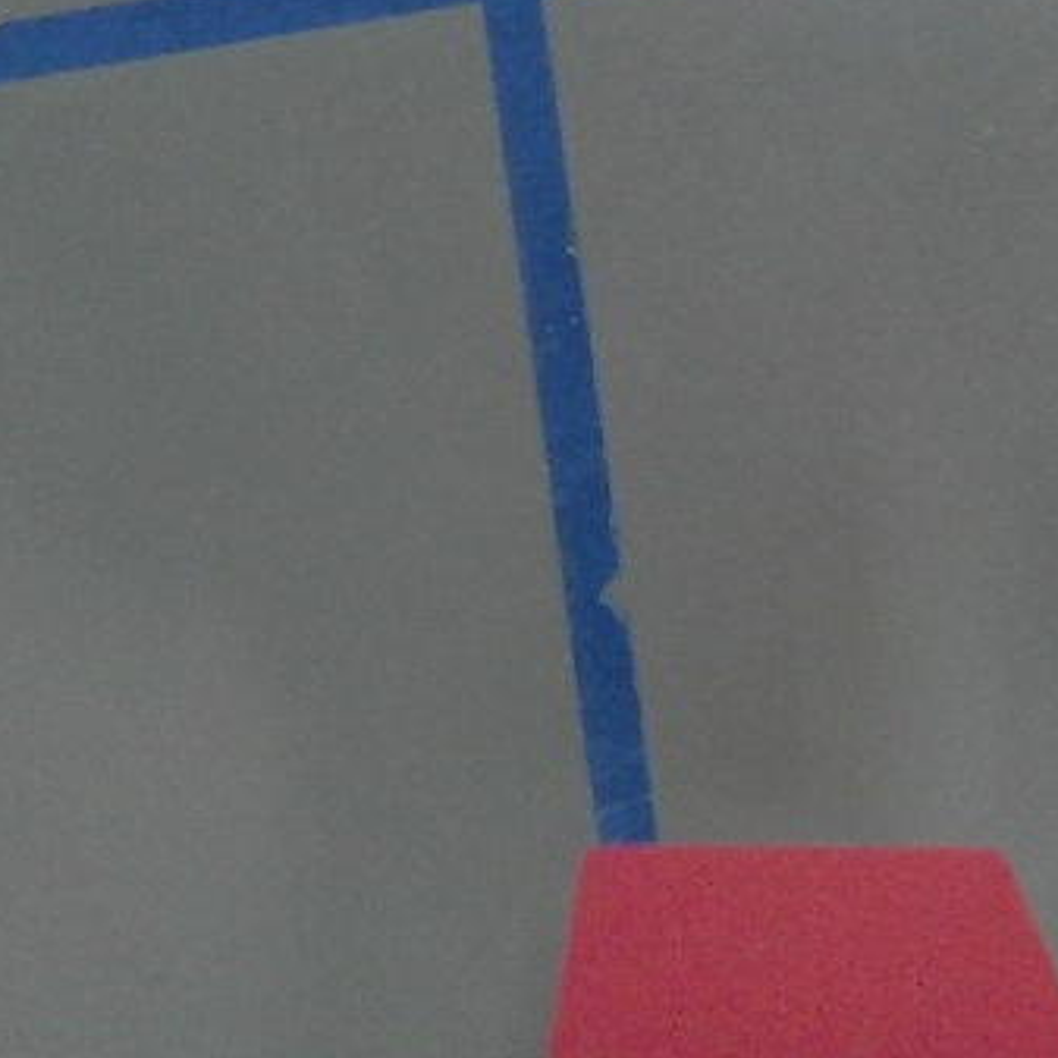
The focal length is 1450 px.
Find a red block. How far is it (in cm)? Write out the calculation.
Pixel: (733, 977)
Endpoints: (563, 977), (1056, 977)
Size in the image = 1056 - 563 = 493 px
Actual size ≈ 5.0 cm
Depth = focal length * actual size / size in the image = 1450 * 5.0 / 493 = 14.7 cm
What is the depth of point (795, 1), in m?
0.232
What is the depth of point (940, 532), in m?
0.229
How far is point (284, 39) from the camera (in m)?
0.241
